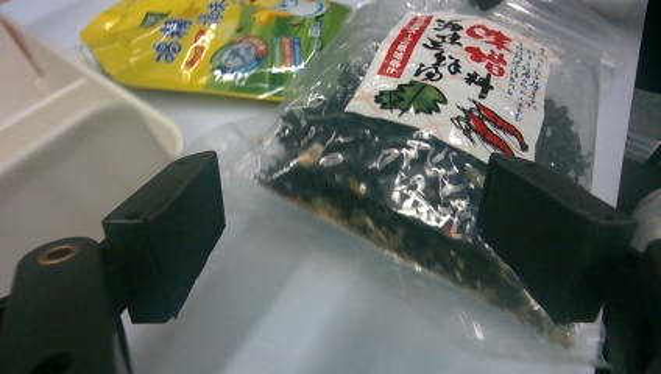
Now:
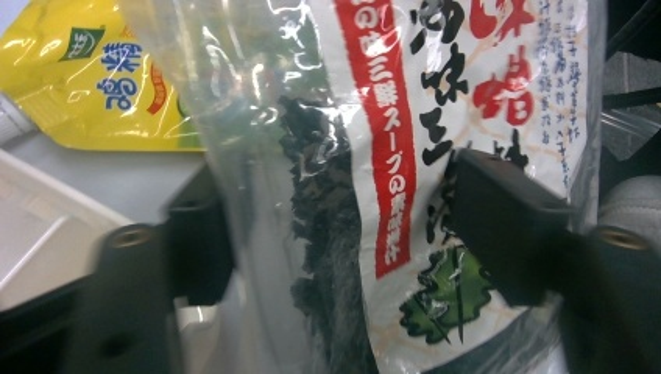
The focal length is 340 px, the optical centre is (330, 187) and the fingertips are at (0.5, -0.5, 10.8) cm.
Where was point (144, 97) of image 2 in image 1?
[185, 55]
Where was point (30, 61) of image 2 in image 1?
[112, 30]
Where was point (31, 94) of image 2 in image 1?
[106, 47]
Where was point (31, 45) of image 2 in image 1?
[116, 22]
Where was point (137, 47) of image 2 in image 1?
[189, 22]
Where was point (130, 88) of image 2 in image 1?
[176, 48]
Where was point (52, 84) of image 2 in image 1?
[121, 42]
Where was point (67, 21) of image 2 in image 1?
[145, 7]
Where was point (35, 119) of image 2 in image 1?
[103, 63]
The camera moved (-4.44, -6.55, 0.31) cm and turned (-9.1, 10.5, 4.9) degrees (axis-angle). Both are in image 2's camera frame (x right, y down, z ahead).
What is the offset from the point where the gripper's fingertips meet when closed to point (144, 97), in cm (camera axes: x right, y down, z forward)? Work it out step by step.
Same point in image 1: (185, 55)
Lens distortion: small
Corrected for the turn = (185, 55) rotated by (9.1, -10.5, -4.9) degrees = (71, -13)
Shift in y = -13 - 97 = -110 px
Pixels from centre = -13 - 187 = -200 px
Depth = (focal length * move down - pixels from centre * move ahead) / shift = (340 * (-6.55) - (-200) * 0.31) / (-110) = (-2227 - (-62)) / (-110) = -2165 / (-110) = 19.7 cm
Right of the camera = (x - centre x) * depth / focal length = (144 - 330) * 19.7 / 340 = -10.8 cm
Down from the camera = (y - centre y) * depth / focal length = (97 - 187) * 19.7 / 340 = -5.2 cm
From the fingertips = (right, down, depth) - fingertips = (-10.8, -5.2, 19.7) - (0.5, -0.5, 10.8) = (-11.3, -4.7, 8.9) cm
Would the fingertips close on that exact spot? no
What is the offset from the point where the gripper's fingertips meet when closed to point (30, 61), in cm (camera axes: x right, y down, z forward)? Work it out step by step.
Same point in image 1: (112, 30)
Lens distortion: small
Corrected for the turn = (112, 30) rotated by (9.1, -10.5, -4.9) degrees = (-39, -48)
Shift in y = -48 - 61 = -109 px
Pixels from centre = -48 - 187 = -235 px
Depth = (focal length * move down - pixels from centre * move ahead) / shift = (340 * (-6.55) - (-235) * 0.31) / (-109) = (-2227 - (-72.85)) / (-109) = -2154.15 / (-109) = 19.8 cm
Right of the camera: about -17.7 cm
Down from the camera: about -7.4 cm
From the fingertips = (right, down, depth) - fingertips = (-17.7, -7.4, 19.8) - (0.5, -0.5, 10.8) = (-18.2, -6.9, 9.0) cm
Would the fingertips close on that exact spot? no
